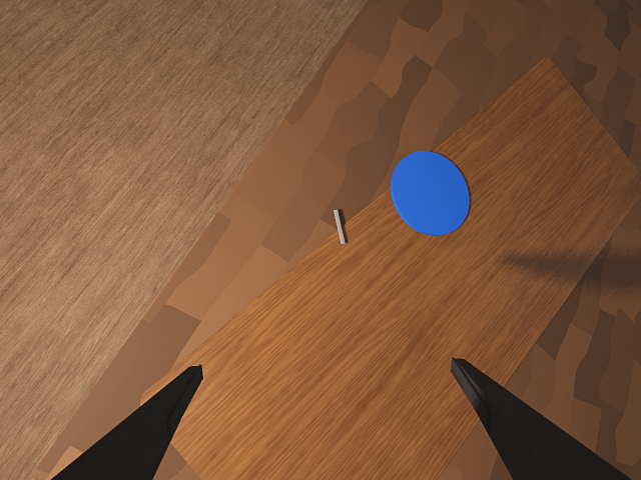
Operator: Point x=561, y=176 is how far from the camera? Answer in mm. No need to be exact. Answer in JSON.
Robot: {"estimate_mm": 471}
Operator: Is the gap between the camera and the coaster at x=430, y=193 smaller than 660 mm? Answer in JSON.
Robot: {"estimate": true}
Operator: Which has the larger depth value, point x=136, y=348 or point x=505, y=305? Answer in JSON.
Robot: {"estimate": "point x=505, y=305"}
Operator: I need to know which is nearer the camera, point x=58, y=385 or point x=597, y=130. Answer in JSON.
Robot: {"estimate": "point x=597, y=130"}
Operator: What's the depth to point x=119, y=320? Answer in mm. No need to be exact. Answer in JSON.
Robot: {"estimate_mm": 1041}
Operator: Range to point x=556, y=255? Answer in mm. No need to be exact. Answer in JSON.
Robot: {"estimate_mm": 440}
